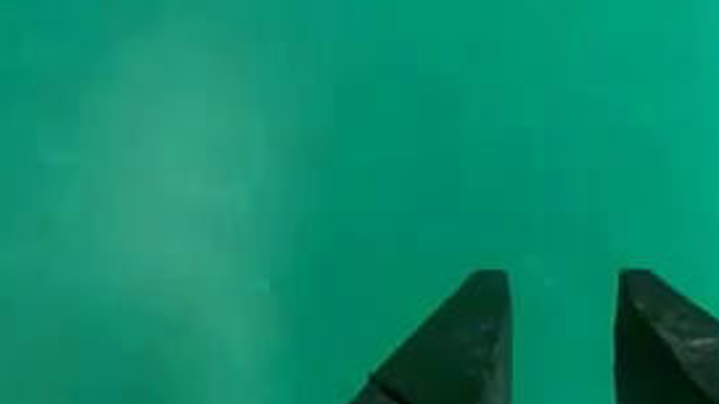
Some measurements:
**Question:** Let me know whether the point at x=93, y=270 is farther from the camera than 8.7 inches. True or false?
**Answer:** False

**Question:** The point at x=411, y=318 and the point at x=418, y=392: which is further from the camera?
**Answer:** The point at x=411, y=318

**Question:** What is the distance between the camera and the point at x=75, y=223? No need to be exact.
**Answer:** 6 inches

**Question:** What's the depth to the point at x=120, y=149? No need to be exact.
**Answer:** 6 inches

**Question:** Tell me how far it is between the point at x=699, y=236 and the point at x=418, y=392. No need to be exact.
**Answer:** 4 inches

